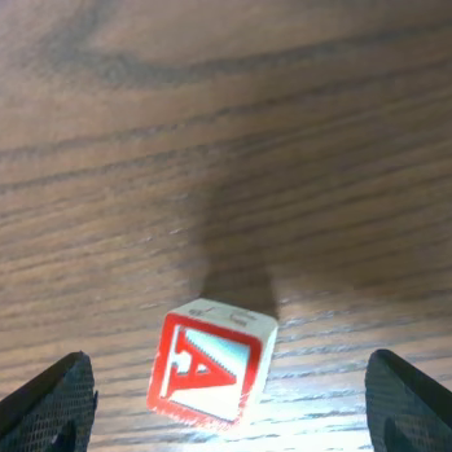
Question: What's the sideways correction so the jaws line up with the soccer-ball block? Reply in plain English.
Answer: Just about 0.3 cm to the left.

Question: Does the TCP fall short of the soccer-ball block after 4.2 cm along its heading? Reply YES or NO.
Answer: NO

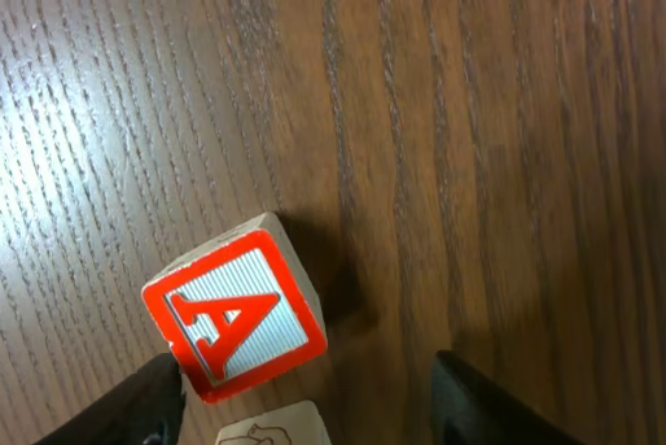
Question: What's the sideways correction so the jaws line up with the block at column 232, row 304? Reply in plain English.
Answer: Just about 1.3 cm to the left.

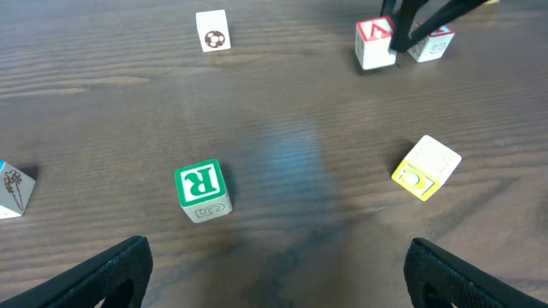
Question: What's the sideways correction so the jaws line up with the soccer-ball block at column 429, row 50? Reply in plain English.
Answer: Just about 15.7 cm to the right.

